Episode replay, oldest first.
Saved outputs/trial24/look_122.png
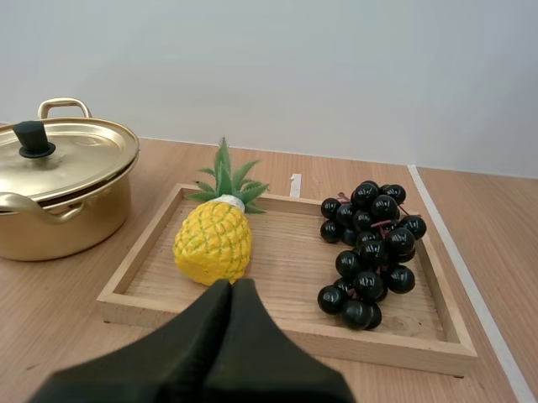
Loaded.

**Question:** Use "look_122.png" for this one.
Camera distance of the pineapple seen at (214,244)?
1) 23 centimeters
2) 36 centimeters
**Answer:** 1

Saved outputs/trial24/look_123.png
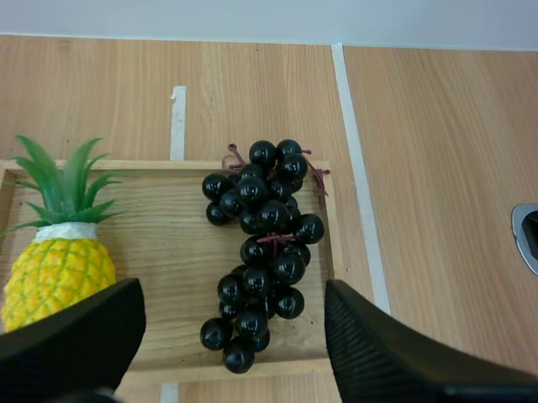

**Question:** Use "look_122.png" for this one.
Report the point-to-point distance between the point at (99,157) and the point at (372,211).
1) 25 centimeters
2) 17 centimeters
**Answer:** 1

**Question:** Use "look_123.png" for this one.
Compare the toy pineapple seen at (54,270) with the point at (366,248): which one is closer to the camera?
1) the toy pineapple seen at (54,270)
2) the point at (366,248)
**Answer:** 1

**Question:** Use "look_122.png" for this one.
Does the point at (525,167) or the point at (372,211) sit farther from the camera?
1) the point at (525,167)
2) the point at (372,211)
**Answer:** 1

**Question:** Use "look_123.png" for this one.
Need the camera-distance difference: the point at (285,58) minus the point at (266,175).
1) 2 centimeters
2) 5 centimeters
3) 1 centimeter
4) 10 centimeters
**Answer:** 4

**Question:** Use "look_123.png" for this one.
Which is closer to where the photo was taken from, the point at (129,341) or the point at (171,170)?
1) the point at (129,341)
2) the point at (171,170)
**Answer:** 1

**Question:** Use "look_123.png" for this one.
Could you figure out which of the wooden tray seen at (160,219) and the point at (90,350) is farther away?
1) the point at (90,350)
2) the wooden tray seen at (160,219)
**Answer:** 2

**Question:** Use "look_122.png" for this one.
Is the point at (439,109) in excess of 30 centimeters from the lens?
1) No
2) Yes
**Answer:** 2

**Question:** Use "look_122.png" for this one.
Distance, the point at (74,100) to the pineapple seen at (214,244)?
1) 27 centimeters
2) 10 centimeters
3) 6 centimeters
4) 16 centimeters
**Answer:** 1

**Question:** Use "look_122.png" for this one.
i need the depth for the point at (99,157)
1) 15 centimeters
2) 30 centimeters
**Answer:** 2

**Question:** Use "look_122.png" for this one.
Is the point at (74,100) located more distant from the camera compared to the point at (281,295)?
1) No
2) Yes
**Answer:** 2

